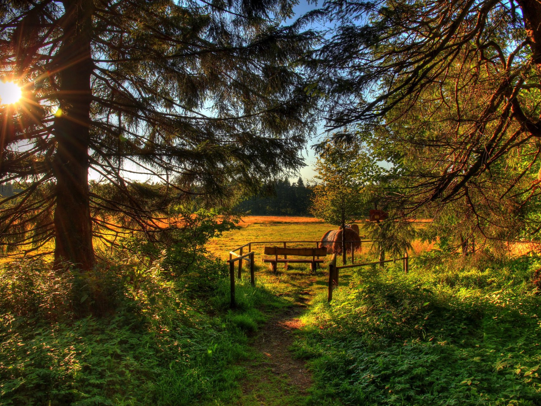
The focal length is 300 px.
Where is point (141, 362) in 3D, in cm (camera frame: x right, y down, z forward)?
(-153, 189, 366)

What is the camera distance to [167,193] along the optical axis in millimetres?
6449

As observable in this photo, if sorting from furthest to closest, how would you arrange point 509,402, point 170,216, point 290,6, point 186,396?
point 170,216 > point 290,6 > point 186,396 > point 509,402

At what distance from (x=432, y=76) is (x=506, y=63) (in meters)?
1.21

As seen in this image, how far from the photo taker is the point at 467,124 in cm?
576

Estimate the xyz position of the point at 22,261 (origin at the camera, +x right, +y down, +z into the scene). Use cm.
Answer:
(-375, 89, 473)

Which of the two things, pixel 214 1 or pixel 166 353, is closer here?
pixel 166 353

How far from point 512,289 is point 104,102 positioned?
8.30 meters

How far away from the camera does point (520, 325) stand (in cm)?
432

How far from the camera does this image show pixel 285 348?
526 centimetres

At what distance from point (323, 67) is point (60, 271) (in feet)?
17.2

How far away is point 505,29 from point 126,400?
8.01m

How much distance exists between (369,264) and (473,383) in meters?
5.02

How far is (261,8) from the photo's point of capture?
18.0 feet

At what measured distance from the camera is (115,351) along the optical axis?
11.5 feet

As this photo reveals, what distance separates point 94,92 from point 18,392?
6378 millimetres

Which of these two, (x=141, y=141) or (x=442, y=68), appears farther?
(x=141, y=141)

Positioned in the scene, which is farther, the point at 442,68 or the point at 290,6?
the point at 290,6

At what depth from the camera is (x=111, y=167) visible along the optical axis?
19.0 feet

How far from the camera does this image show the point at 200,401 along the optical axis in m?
3.55

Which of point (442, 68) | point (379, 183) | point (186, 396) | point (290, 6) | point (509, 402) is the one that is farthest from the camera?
point (379, 183)

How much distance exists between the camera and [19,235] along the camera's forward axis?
5.68 m

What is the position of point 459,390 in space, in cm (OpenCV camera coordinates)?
(199, 197, 315)
